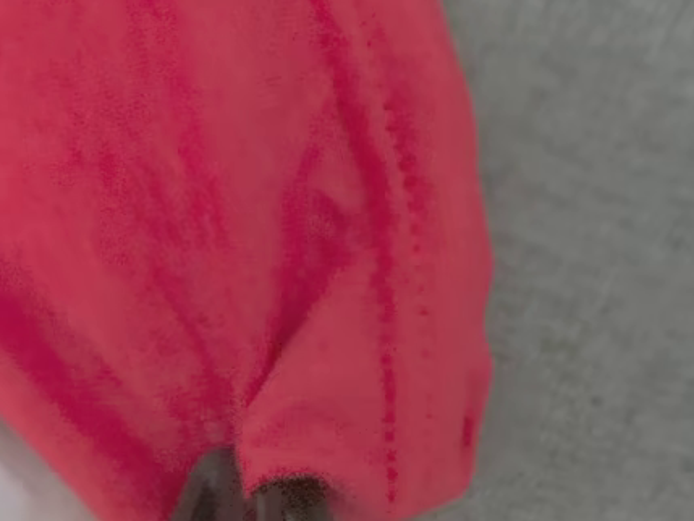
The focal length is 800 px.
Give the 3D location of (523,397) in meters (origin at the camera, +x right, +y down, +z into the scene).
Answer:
(0.025, 0.020, 0.120)

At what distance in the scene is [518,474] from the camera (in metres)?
0.12

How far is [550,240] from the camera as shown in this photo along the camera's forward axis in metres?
0.12

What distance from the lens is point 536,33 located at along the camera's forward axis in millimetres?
111

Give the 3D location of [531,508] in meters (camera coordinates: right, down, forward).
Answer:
(0.027, 0.037, 0.123)

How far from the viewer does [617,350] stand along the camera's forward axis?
117 millimetres

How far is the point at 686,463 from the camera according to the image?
11.8 centimetres

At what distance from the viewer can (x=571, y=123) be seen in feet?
0.37

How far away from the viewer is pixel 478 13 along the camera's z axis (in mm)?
112

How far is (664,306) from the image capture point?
115 millimetres
